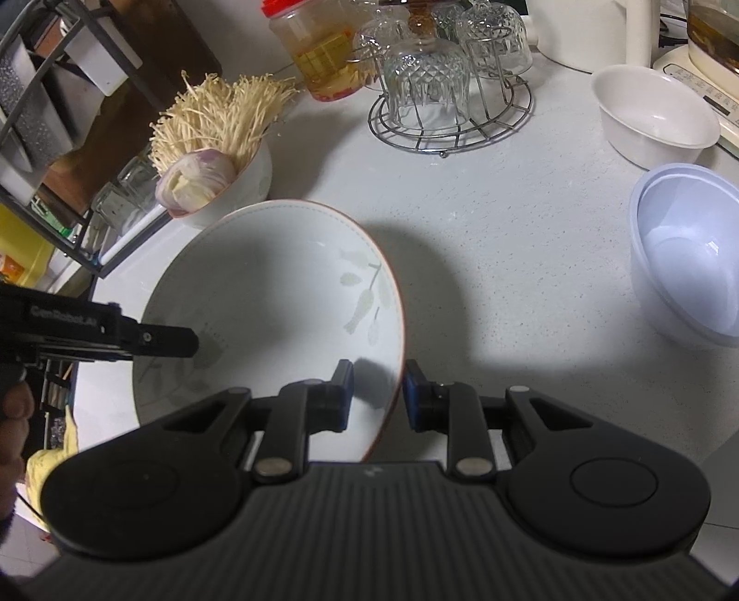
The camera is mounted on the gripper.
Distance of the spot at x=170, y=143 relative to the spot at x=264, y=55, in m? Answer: Roughly 0.238 meters in a straight line.
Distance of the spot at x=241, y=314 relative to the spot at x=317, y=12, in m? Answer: Roughly 0.360 meters in a straight line.
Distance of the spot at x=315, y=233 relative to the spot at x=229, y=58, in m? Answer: Roughly 0.412 meters in a straight line.
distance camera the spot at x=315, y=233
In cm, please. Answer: The camera is 18.0 centimeters from the spot at x=315, y=233.
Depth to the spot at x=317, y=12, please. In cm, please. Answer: I'd estimate 30.9 centimeters.
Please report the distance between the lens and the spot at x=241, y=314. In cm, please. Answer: That's 20.2 centimeters.
